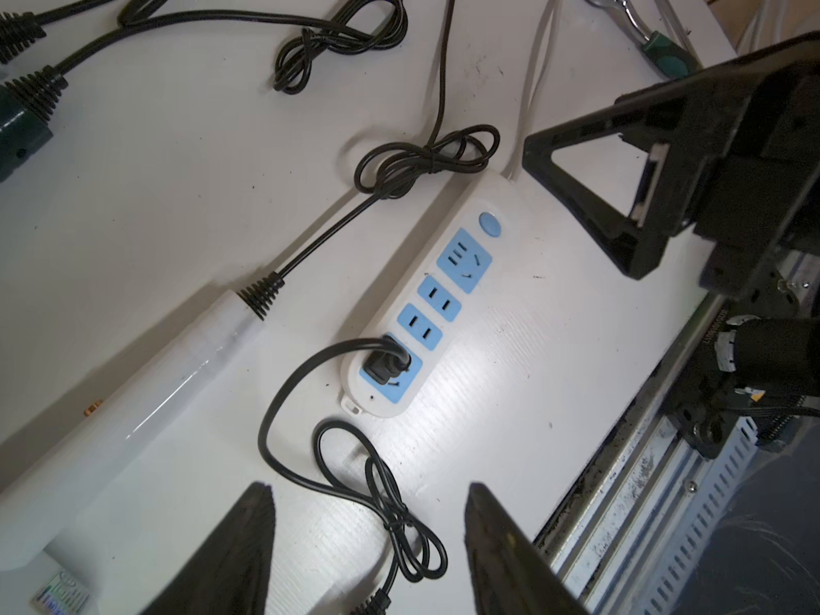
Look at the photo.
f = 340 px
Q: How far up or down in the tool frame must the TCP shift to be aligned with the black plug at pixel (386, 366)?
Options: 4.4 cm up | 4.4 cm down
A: 4.4 cm down
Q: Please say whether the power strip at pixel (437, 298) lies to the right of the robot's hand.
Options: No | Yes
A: Yes
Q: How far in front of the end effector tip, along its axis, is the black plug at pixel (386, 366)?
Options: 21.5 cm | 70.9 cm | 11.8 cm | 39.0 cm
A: 11.8 cm
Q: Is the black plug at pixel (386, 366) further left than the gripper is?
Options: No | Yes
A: No
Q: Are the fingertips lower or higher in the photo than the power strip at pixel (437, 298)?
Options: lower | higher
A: lower
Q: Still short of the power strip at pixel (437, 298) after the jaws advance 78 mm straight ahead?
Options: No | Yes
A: Yes
